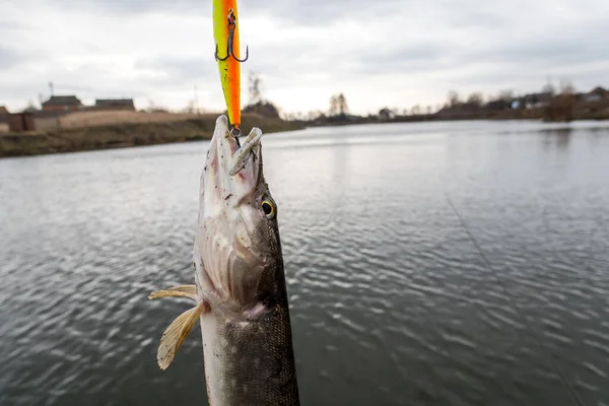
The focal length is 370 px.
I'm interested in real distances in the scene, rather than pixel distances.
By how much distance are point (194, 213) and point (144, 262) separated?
629 cm

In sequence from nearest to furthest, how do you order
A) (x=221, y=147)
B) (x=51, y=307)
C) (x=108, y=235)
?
(x=221, y=147), (x=51, y=307), (x=108, y=235)

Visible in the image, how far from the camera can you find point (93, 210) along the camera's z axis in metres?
20.9

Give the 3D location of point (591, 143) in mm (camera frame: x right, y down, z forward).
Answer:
(30618, -6340, 40031)

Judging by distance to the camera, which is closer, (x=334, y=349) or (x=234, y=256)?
(x=234, y=256)

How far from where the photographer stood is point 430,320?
8.59 meters

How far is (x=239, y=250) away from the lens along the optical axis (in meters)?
2.79

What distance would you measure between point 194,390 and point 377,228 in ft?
32.5

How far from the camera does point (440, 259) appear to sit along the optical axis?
1174 centimetres

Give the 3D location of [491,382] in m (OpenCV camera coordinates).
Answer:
(3.35, 3.20, 6.70)

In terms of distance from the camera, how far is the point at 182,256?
1325 centimetres

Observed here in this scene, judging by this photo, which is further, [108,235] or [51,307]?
[108,235]

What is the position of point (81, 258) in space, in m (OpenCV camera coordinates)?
(-8.04, 2.00, 13.53)

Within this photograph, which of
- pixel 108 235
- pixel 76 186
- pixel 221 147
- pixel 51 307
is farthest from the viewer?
pixel 76 186

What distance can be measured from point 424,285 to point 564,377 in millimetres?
3834

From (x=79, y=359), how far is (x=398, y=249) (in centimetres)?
949

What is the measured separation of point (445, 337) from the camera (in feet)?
26.1

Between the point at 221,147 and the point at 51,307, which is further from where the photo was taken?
the point at 51,307

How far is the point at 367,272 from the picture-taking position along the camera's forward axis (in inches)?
443

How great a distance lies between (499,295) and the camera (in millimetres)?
9414

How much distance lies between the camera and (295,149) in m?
53.9

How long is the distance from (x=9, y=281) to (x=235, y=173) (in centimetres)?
1303

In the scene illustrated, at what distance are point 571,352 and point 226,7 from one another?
8.47 metres
